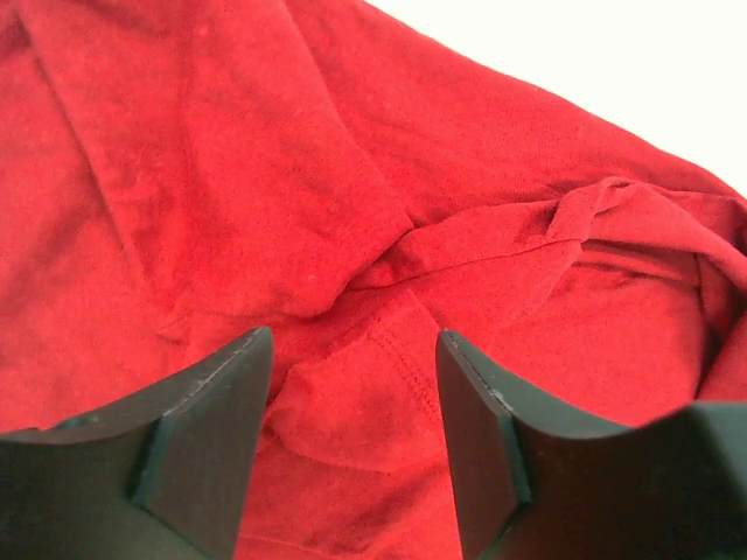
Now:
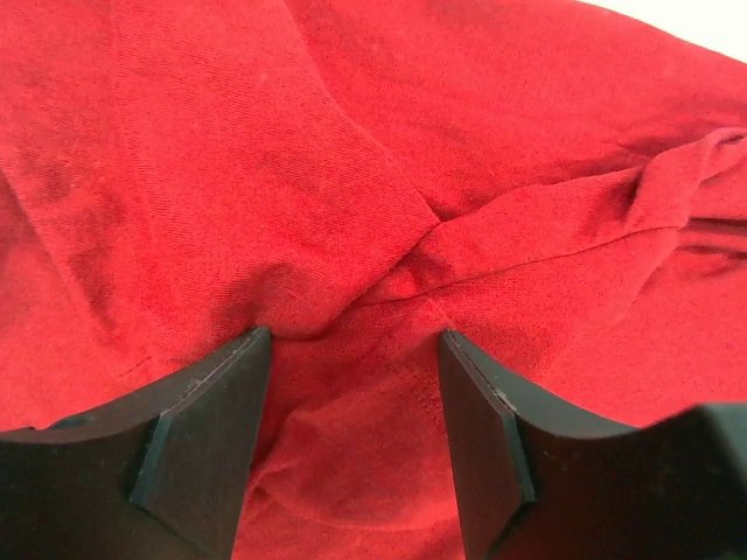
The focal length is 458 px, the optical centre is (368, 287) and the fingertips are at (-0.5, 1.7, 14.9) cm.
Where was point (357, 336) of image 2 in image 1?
[348, 314]
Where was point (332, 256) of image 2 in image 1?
[339, 243]
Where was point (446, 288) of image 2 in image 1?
[416, 278]
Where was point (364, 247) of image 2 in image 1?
[362, 239]
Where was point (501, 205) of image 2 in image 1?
[458, 218]
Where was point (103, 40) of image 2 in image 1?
[173, 74]
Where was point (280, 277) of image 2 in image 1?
[299, 258]
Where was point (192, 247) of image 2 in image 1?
[231, 231]
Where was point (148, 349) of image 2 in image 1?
[185, 309]
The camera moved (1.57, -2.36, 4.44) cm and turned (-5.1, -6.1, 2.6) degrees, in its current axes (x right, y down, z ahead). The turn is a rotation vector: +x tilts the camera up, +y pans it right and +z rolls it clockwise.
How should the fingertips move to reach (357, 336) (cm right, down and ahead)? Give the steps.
In image 1: (348, 314)
Lens distortion: small
With the camera's turn undone = (348, 314) rotated by (5.1, 6.1, -2.6) degrees = (397, 273)
Shift in y = 273 - 336 = -63 px
Pixels from centre = 273 - 287 = -14 px
Depth = (focal length * move down - pixels from centre * move ahead) / shift = (458 * (-2.36) - (-14) * 4.44) / (-63) = (-1080.88 - (-62.16)) / (-63) = -1018.72 / (-63) = 16.2 cm
Right of the camera = (x - centre x) * depth / focal length = (357 - 368) * 16.2 / 458 = -0.4 cm
Down from the camera = (y - centre y) * depth / focal length = (336 - 287) * 16.2 / 458 = 1.7 cm
From the fingertips = (right, down, depth) - fingertips = (-0.4, 1.7, 16.2) - (-0.5, 1.7, 14.9) = (0.1, 0.0, 1.3) cm
Would closing now pinch that exact spot? maybe
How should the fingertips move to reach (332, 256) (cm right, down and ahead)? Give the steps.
In image 1: (339, 243)
Lens distortion: small
With the camera's turn undone = (339, 243) rotated by (5.1, 6.1, -2.6) degrees = (385, 202)
Shift in y = 202 - 256 = -54 px
Pixels from centre = 202 - 287 = -85 px
Depth = (focal length * move down - pixels from centre * move ahead) / shift = (458 * (-2.36) - (-85) * 4.44) / (-54) = (-1080.88 - (-377.4)) / (-54) = -703.48 / (-54) = 13.0 cm
Right of the camera = (x - centre x) * depth / focal length = (332 - 368) * 13.0 / 458 = -1.0 cm
Down from the camera = (y - centre y) * depth / focal length = (256 - 287) * 13.0 / 458 = -0.9 cm
From the fingertips = (right, down, depth) - fingertips = (-1.0, -0.9, 13.0) - (-0.5, 1.7, 14.9) = (-0.5, -2.6, -1.9) cm
Would closing now pinch that exact spot? no
